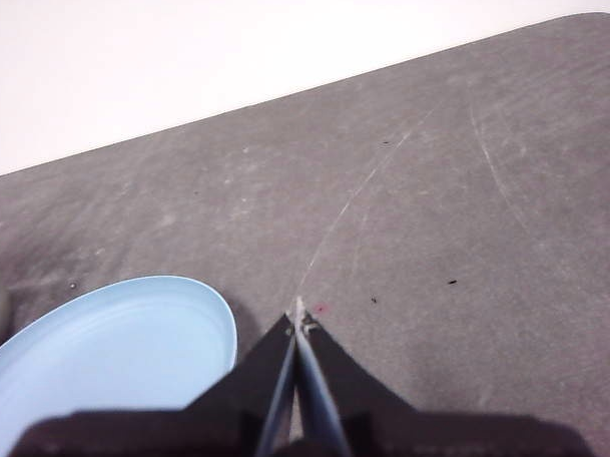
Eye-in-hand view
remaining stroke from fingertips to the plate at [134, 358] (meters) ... 0.149
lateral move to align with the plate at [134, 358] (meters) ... left by 0.113
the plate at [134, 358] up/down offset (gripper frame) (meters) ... down by 0.122
